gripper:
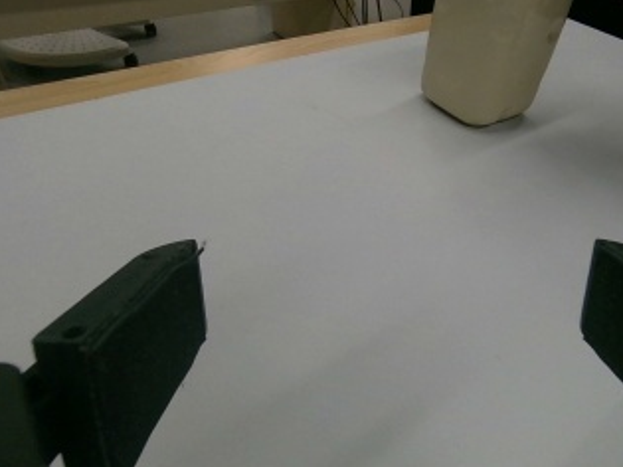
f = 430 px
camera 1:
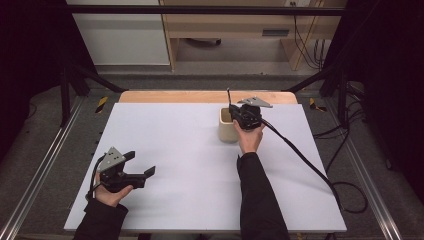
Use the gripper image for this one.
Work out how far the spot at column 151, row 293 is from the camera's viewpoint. 7.4 cm.
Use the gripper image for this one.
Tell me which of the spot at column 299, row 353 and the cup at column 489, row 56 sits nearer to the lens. The spot at column 299, row 353.
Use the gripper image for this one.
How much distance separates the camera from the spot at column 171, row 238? 25.5 cm.
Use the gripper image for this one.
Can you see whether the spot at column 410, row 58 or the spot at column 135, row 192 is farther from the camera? The spot at column 410, row 58.
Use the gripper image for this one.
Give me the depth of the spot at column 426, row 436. 17.2 cm.
